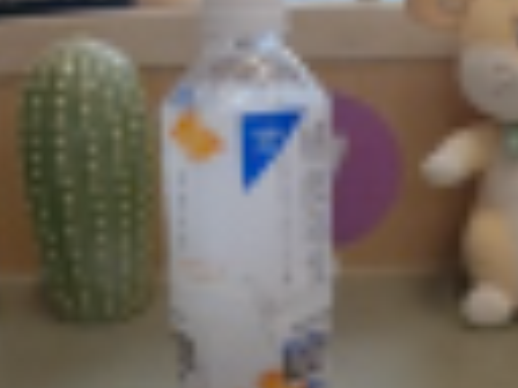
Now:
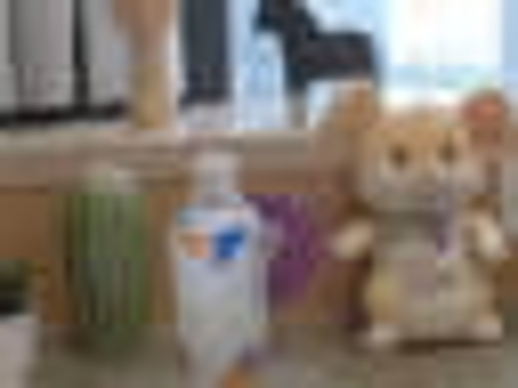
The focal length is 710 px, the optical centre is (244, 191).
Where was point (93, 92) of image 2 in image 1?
out of view
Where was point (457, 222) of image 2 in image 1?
out of view
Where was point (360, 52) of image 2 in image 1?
out of view
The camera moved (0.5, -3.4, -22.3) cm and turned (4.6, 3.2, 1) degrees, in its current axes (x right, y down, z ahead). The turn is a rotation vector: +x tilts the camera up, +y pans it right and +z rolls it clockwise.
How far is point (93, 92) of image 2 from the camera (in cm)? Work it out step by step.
Same point in image 1: out of view, so can't triangulate
Depth by eye ≈ 99.8 cm
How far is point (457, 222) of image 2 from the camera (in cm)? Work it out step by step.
Same point in image 1: out of view, so can't triangulate
Depth by eye ≈ 65.9 cm
